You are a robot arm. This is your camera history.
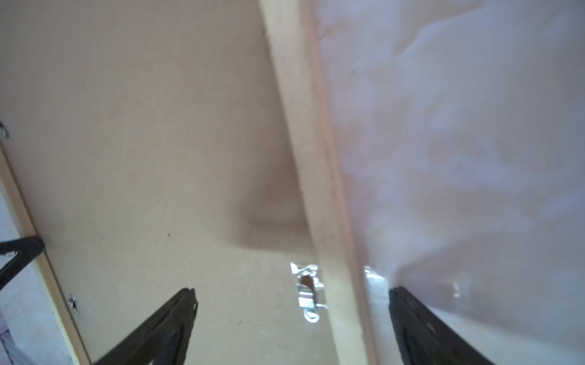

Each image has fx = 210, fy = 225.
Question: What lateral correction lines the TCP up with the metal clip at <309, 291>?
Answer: right by 12 mm

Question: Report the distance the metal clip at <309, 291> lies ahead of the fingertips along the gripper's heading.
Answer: 18 mm

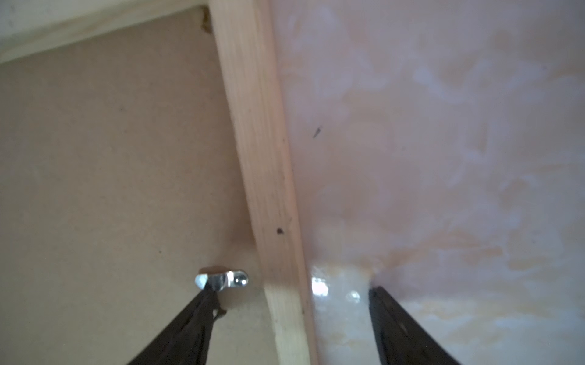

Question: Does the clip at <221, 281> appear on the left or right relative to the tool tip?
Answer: left

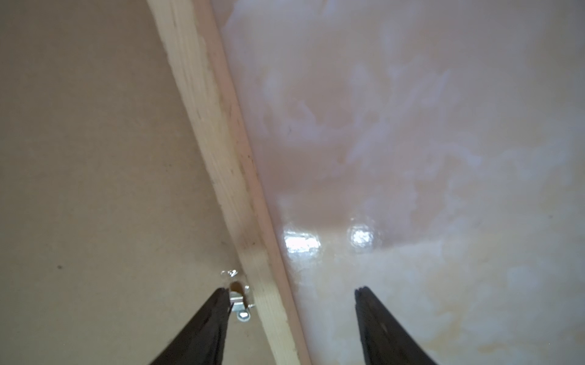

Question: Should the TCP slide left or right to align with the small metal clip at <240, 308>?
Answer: left

